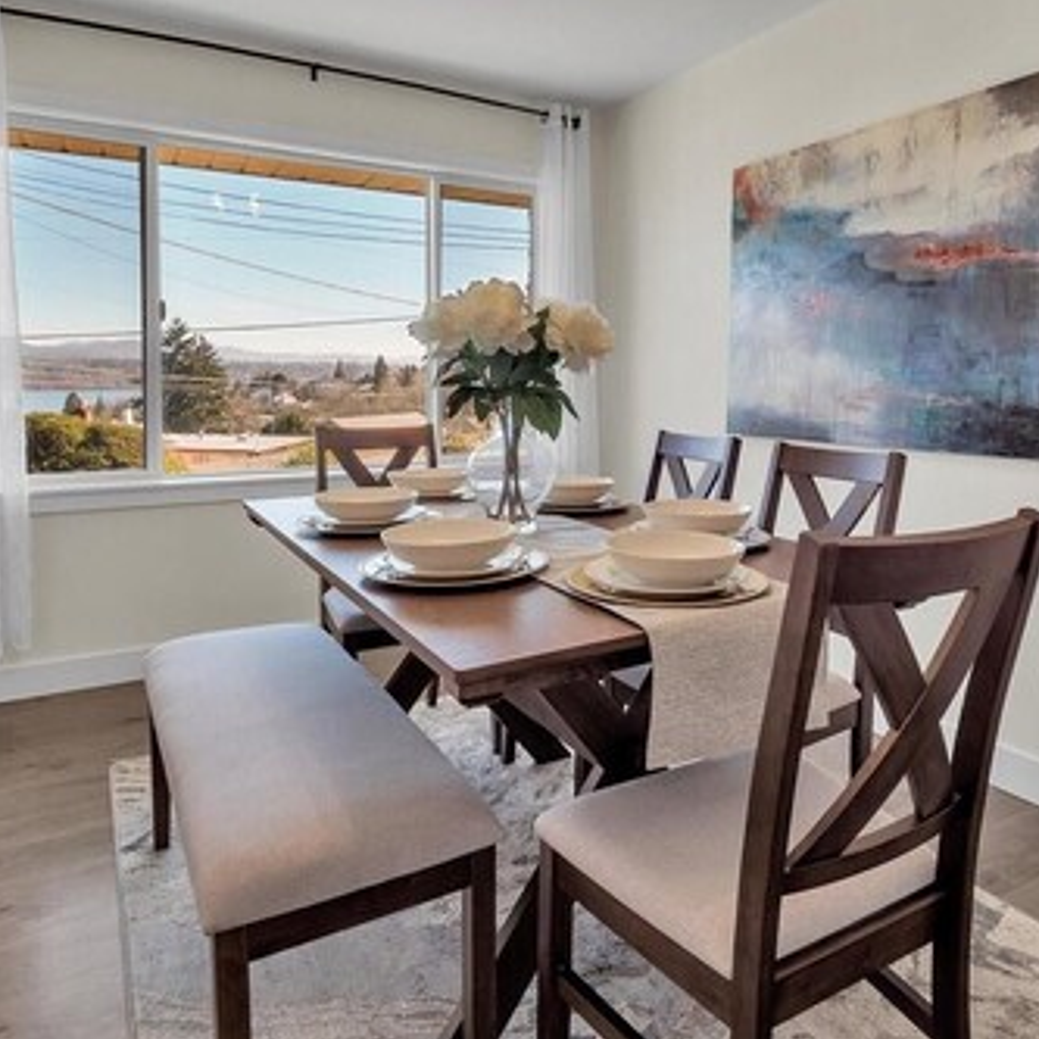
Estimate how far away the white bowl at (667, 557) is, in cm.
132.4
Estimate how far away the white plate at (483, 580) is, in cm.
144.4
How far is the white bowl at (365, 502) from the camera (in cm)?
187.9
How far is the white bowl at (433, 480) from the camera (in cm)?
226.2
